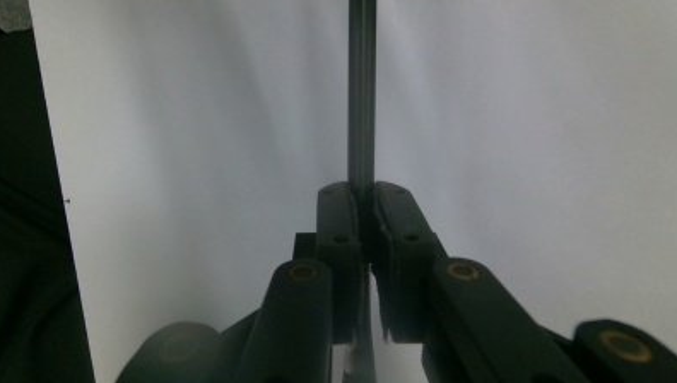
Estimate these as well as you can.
Which is the closer of the two, the utensil at pixel <361, 89> or pixel <243, 69>?
the utensil at pixel <361, 89>
Give me the depth of pixel <529, 166>.
approximately 16.0 centimeters
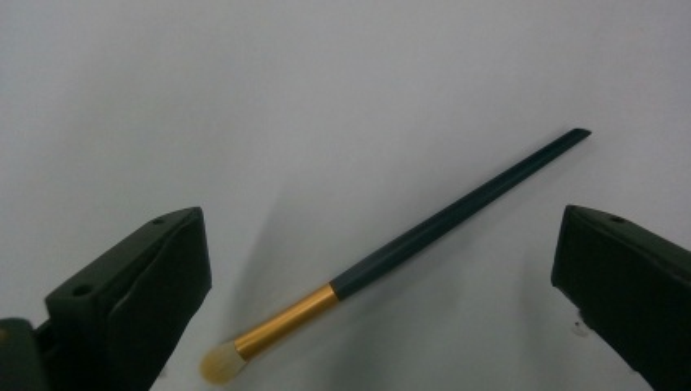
Which is the closer of the two, pixel <300, 18> or pixel <416, 246>?
pixel <416, 246>
Give me the depth of the dark-handled brush at pixel <440, 224>.
approximately 12.3 centimeters
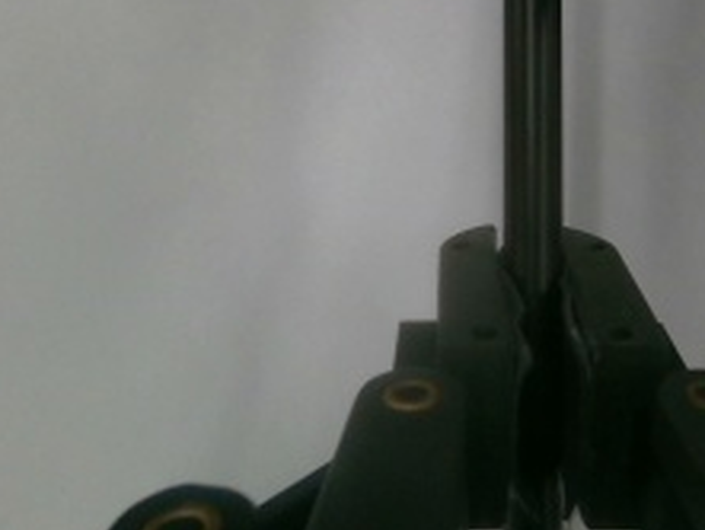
Which is the closer of the two, pixel <33, 151> or pixel <700, 311>?
pixel <700, 311>
Give me the depth of pixel <272, 78>.
approximately 19.6 centimeters
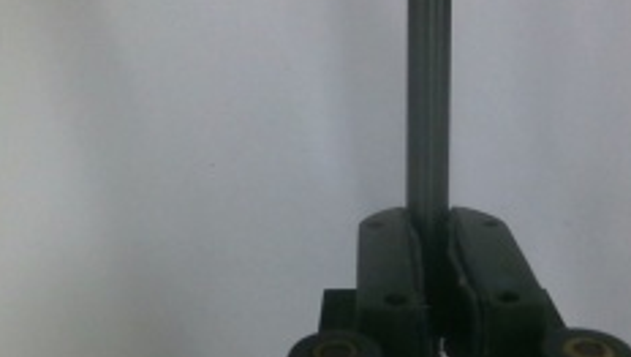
Which is the closer of the two, pixel <572, 61> or the slim dark shaft at pixel <428, 61>?
the slim dark shaft at pixel <428, 61>
Give me the depth of pixel <140, 126>.
approximately 17.5 centimeters
